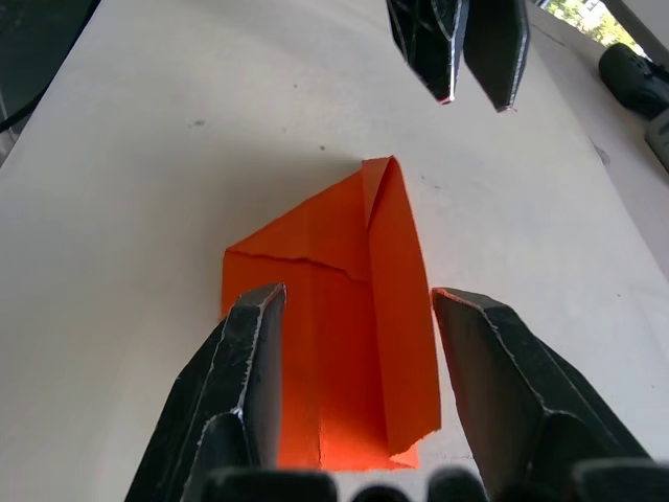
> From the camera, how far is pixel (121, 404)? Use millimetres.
Approx. 121 millimetres
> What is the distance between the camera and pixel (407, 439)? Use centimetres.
Approx. 11.8 centimetres
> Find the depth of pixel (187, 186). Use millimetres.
Approx. 171 millimetres
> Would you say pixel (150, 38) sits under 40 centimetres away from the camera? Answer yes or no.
Yes
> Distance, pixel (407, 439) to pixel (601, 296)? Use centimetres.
Approx. 20.4 centimetres
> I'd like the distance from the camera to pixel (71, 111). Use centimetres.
Approx. 17.1 centimetres
